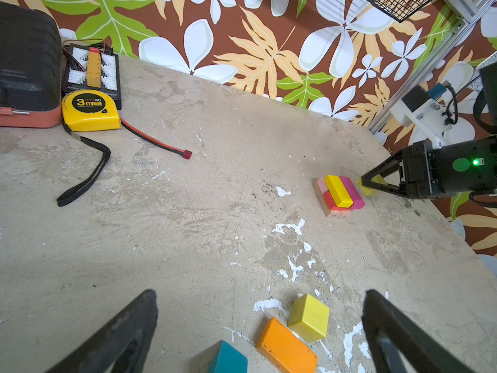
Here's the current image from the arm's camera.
**Question:** How far in front of the end effector tip, along its axis, is the tower at column 339, row 195? (Unit: centimetres)
**Answer:** 24.8 centimeters.

**Question:** side-to-side offset of the tower at column 339, row 195 from fingertips
(Unit: centimetres)
**Answer:** Right by 14.0 centimeters.

